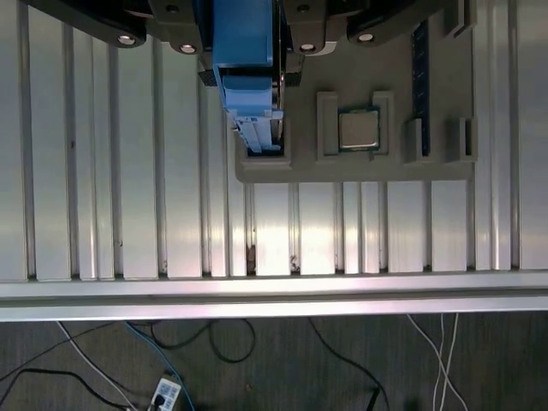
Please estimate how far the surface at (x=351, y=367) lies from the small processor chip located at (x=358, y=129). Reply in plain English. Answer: Straight-line distance, the surface at (x=351, y=367) to the small processor chip located at (x=358, y=129): 109.5 cm.
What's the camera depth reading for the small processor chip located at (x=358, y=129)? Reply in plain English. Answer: The z-distance from the camera to the small processor chip located at (x=358, y=129) is 28.6 cm.
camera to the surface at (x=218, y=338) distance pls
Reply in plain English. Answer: The distance from the camera to the surface at (x=218, y=338) is 115.8 cm.
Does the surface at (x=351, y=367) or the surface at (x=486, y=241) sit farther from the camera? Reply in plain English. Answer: Of the surface at (x=351, y=367) and the surface at (x=486, y=241), the one with the larger depth is the surface at (x=351, y=367).
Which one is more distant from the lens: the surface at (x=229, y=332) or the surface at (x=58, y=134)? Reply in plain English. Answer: Of the two, the surface at (x=229, y=332) and the surface at (x=58, y=134), the farther is the surface at (x=229, y=332).
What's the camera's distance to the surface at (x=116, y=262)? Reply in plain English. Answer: Measured from the camera, the surface at (x=116, y=262) is 31.1 cm away.
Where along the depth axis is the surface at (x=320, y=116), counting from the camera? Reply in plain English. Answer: From the lens, the surface at (x=320, y=116) is about 28.7 cm away.
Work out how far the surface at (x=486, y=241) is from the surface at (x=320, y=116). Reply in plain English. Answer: distance from the surface at (x=486, y=241) to the surface at (x=320, y=116) is roughly 18.9 cm
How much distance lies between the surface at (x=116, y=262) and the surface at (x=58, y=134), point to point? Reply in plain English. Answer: The distance of the surface at (x=116, y=262) from the surface at (x=58, y=134) is about 12.6 cm.
